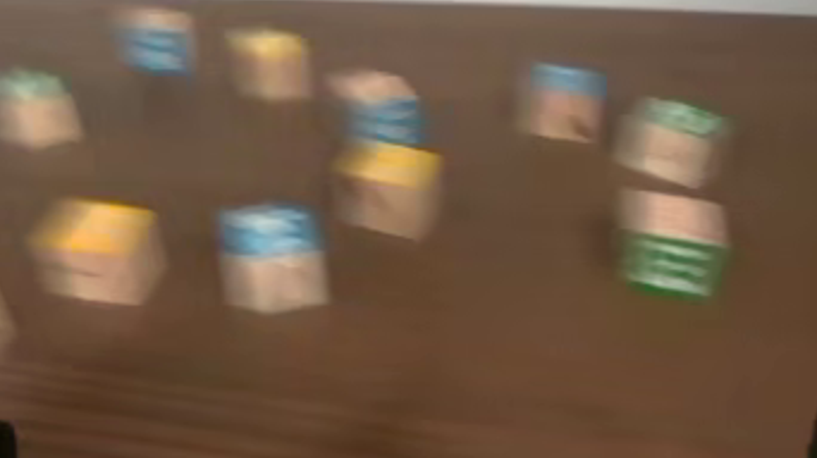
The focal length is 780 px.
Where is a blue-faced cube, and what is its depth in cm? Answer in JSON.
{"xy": [151, 27], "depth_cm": 50.6}
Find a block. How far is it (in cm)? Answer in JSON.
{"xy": [99, 254], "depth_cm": 32.1}
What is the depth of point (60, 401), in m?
0.292
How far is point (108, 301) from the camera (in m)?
0.336
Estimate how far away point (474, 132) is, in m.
0.446
